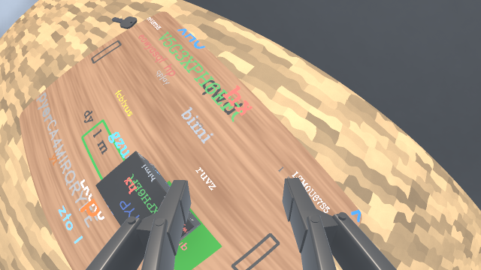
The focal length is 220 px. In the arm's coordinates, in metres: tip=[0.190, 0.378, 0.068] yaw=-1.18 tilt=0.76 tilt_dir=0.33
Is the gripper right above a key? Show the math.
Key: at (126, 22)
Where the gripper would land if it went straight down: (232, 198)
Error right in the image: about -0.155 m
Error up in the image: about 0.235 m
Image right, in the arm's axes = (cos(yaw), sin(yaw)) = (cos(-1.18), sin(-1.18)) = (0.381, -0.925)
Image up, in the arm's axes = (-sin(yaw), cos(yaw)) = (0.925, 0.381)
Move = error right * image right + error up * image up = -0.155 * (0.381, -0.925) + 0.235 * (0.925, 0.381) = (0.158, 0.233) m
Goal = tip + move = (0.190, 0.378) + (0.158, 0.233) = (0.348, 0.611) m
Length of the move = sqrt(0.158^2 + 0.233^2) = 0.282 m
Lined up (within 0.02 m)? 0.282 >= 0.02, so no
